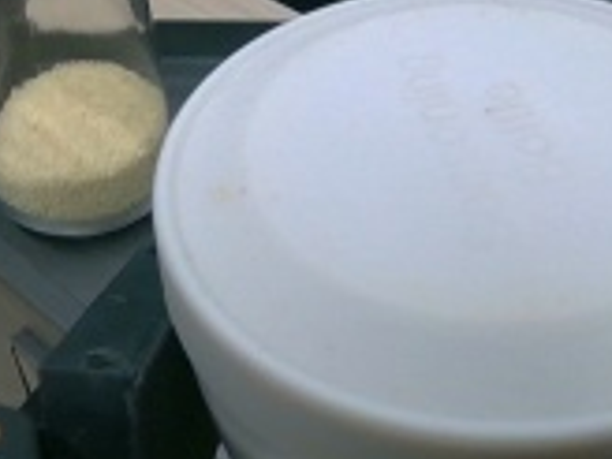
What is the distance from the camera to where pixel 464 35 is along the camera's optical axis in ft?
0.254

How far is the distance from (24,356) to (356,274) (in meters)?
0.215

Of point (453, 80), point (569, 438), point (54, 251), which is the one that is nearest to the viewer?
point (569, 438)

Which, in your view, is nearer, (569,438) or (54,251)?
(569,438)

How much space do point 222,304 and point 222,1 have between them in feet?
1.946

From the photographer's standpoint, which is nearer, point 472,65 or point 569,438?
point 569,438

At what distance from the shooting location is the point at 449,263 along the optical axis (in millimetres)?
59

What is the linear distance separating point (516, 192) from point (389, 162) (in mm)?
11

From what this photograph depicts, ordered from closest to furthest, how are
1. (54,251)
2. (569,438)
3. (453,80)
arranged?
(569,438) < (453,80) < (54,251)

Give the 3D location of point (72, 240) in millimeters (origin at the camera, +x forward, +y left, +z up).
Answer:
(276, 76, -4)

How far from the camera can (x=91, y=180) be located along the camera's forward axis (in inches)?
10.10

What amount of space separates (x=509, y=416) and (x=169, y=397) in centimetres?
3.6

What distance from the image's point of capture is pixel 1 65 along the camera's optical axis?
233mm

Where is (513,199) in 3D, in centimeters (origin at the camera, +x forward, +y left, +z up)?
(6.3, -1.6, 0.2)

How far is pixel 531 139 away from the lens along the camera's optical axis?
6.7cm

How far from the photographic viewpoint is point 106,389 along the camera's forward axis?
70mm

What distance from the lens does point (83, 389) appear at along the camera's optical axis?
7.0cm

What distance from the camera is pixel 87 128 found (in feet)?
0.813

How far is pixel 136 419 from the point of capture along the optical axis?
7.0 centimetres

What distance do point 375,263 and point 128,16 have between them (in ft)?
0.648

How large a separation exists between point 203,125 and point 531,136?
0.028 m

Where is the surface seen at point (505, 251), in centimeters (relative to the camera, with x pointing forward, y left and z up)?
(6.0, -1.5, -0.2)

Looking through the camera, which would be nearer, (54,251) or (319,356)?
(319,356)
